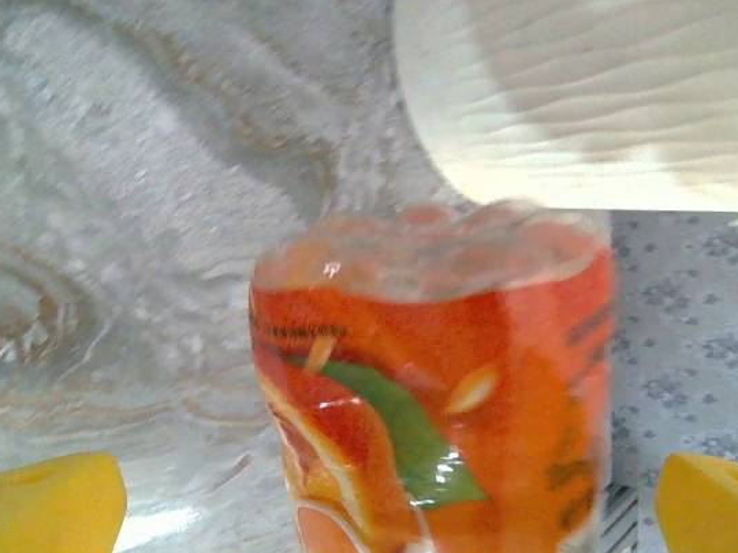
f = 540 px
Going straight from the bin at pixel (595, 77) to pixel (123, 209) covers 226 mm.
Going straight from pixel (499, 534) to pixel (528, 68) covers 251 mm.
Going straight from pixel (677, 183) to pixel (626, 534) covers 555 mm.
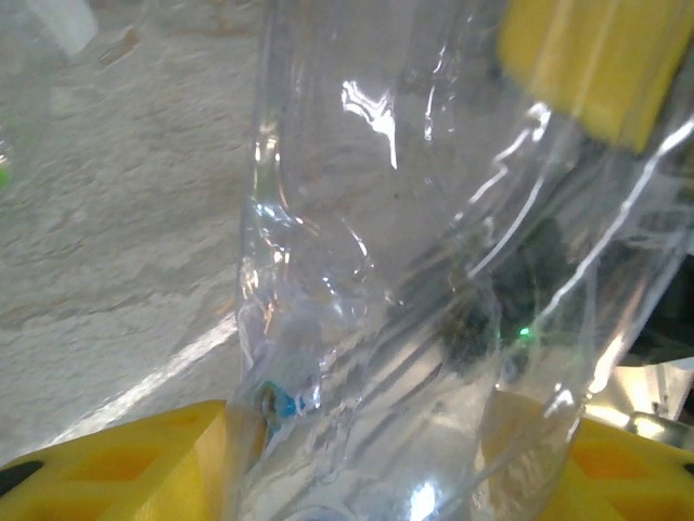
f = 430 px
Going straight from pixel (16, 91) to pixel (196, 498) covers 182 mm.
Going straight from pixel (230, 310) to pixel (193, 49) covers 135 mm.
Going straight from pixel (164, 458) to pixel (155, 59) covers 196 mm.
